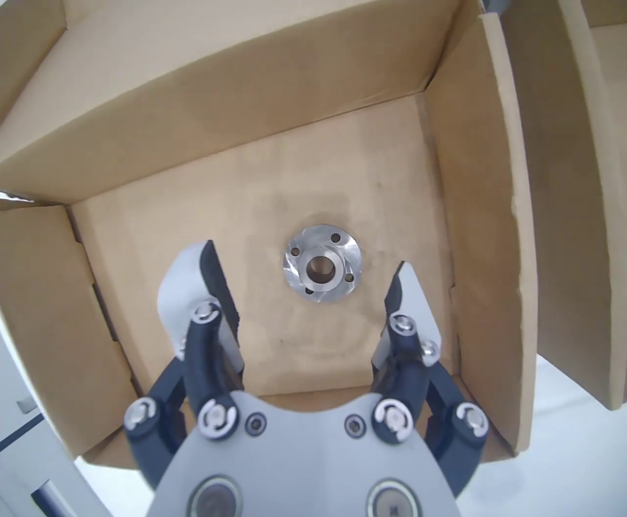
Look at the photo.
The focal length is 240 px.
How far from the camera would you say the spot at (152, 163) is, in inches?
The depth is 6 in.
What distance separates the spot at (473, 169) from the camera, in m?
Roughly 0.11 m.
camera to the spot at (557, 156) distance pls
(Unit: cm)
10 cm.
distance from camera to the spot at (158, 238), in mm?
Close to 187 mm.
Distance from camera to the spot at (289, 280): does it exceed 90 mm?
yes
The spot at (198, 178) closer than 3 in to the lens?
no
